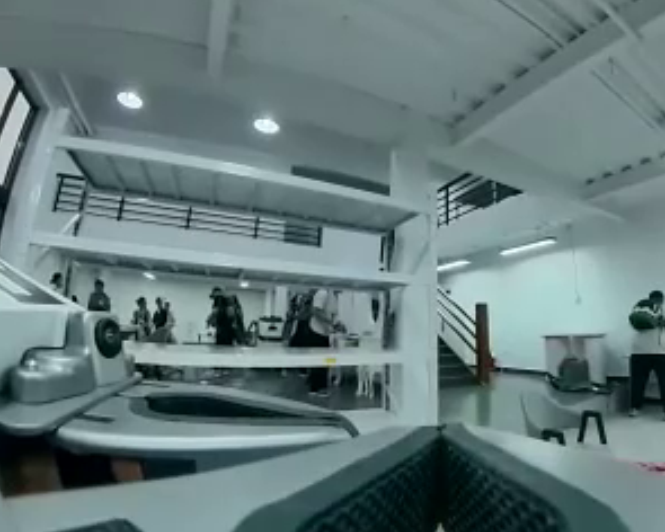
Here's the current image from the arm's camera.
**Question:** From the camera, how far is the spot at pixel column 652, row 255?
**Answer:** 347.7 centimetres.

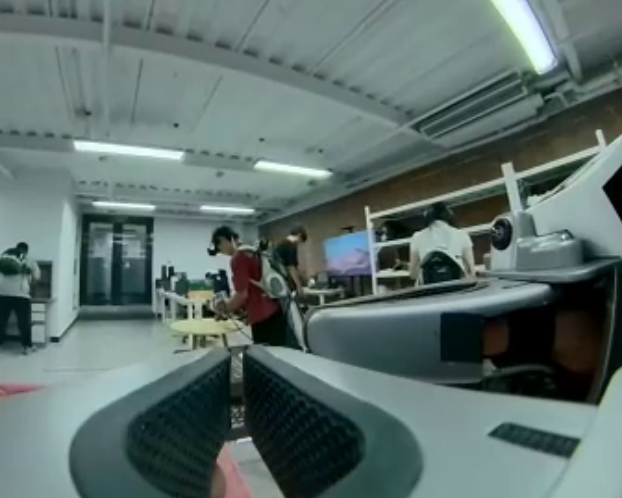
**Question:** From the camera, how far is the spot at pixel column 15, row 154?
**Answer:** 271.2 centimetres.

